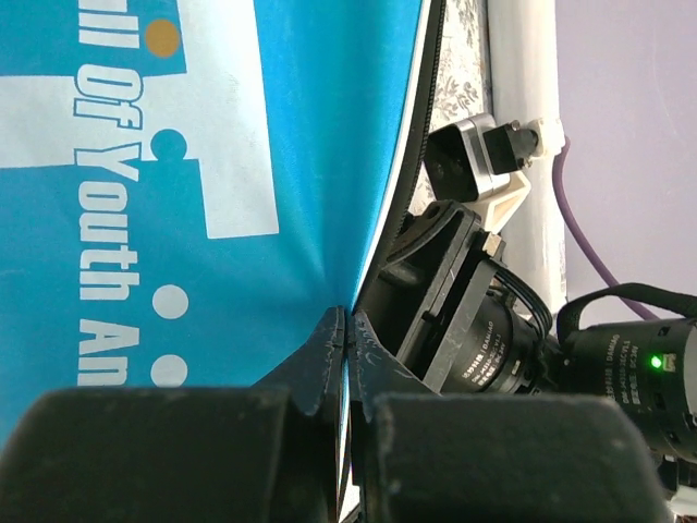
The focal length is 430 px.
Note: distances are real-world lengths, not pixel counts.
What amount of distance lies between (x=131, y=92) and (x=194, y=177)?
3.7 centimetres

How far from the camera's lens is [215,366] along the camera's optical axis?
0.515 feet

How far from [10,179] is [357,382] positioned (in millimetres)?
138

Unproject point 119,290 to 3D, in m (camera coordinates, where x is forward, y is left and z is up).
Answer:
(0.148, 0.081, -0.009)

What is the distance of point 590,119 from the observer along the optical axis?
578 mm

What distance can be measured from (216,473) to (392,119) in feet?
0.429

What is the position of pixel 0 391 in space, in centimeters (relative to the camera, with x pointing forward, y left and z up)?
(13.7, 11.4, -4.1)

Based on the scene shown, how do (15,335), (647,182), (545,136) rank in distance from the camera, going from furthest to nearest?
(647,182)
(545,136)
(15,335)

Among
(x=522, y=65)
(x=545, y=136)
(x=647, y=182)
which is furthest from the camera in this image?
(x=647, y=182)

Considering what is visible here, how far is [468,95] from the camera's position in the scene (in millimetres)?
425

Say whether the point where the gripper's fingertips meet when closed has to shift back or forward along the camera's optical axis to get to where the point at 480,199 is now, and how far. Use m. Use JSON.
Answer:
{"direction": "forward", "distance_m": 0.061}

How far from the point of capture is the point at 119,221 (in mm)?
149

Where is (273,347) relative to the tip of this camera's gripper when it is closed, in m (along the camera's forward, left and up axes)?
(0.009, 0.027, -0.011)

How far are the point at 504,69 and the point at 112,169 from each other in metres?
0.409

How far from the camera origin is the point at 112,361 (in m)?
0.147

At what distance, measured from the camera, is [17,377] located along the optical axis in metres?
0.138

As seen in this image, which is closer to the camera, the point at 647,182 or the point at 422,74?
the point at 422,74

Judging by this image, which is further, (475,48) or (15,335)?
(475,48)

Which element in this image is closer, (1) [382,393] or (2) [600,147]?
(1) [382,393]

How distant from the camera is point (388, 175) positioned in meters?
0.142

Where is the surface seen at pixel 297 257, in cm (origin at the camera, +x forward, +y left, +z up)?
(15.6, 1.9, 0.3)

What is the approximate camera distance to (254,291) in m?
0.157

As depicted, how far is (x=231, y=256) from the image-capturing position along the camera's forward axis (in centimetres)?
15.5

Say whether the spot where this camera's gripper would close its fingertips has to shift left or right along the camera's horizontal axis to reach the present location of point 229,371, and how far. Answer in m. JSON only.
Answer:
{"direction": "left", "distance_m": 0.043}

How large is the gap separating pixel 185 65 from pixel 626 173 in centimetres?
60.7

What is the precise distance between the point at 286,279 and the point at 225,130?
0.059 m

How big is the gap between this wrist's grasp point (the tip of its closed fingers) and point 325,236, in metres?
0.031
